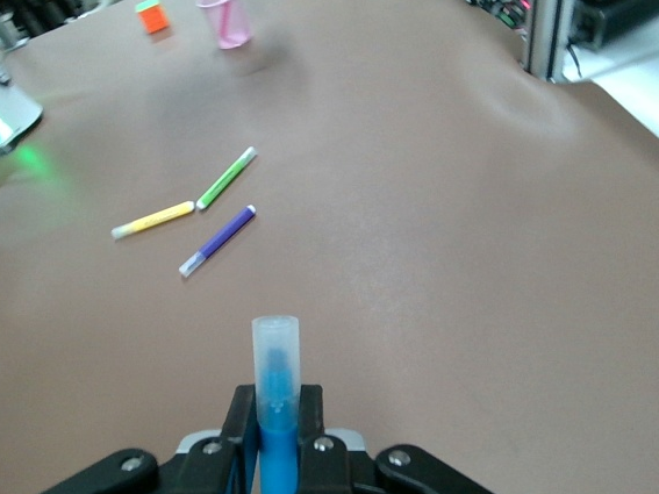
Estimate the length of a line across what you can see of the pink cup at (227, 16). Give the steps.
Physical size ≈ 7.8 cm
Edge pixels: (211, 25), (243, 9)
Apparent size = √((243 - 211)² + (25 - 9)²) = 36 px
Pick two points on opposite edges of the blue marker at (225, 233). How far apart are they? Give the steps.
Physical size ≈ 13.1 cm
Edge pixels: (182, 274), (254, 208)
Apparent size = √((254 - 182)² + (274 - 208)²) = 98 px
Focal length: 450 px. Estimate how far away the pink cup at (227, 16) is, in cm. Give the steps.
Depth = focal length · physical size / apparent size = 450 · 7.8 / 36 = 97.5 cm
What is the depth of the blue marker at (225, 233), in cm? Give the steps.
Depth = focal length · physical size / apparent size = 450 · 13.1 / 98 = 60.2 cm
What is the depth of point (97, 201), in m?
0.760
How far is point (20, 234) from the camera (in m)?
0.761
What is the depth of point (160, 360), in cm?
51.6
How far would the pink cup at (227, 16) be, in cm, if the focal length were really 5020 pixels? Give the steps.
Depth = focal length · physical size / apparent size = 5020 · 7.8 / 36 = 1087.7 cm
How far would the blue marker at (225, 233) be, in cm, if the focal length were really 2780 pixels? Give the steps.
Depth = focal length · physical size / apparent size = 2780 · 13.1 / 98 = 371.6 cm
